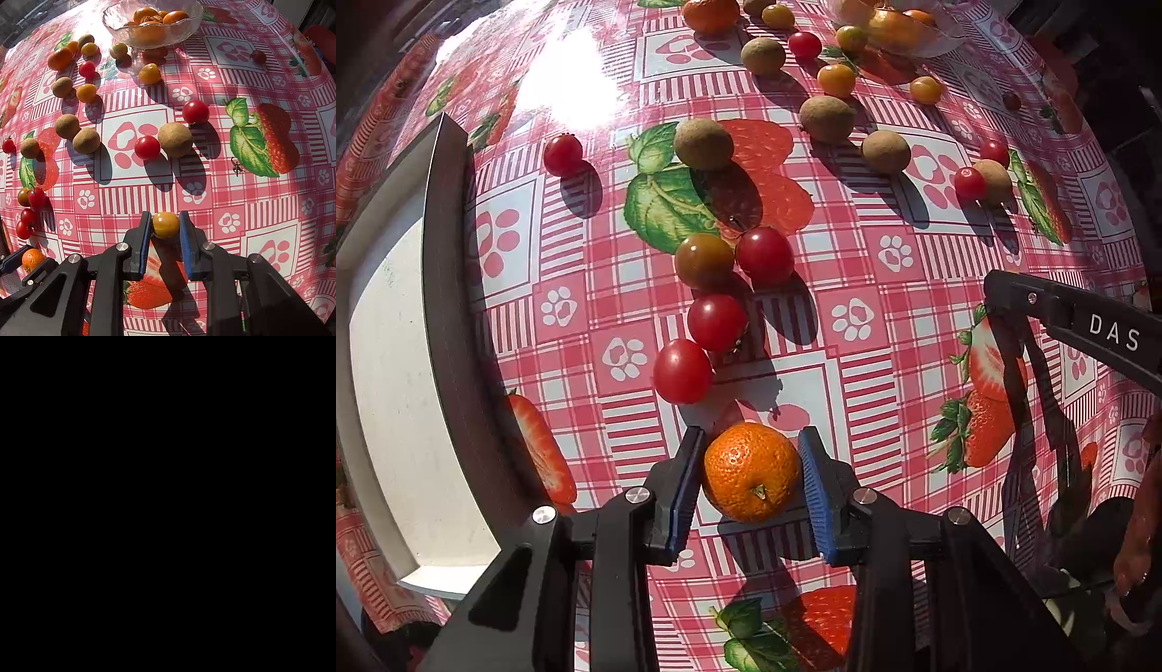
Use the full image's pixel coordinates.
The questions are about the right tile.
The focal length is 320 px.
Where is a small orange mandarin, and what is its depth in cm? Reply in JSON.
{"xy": [752, 474], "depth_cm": 9.6}
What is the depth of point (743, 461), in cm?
9.8
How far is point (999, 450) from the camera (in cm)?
13.7
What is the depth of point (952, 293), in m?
0.138
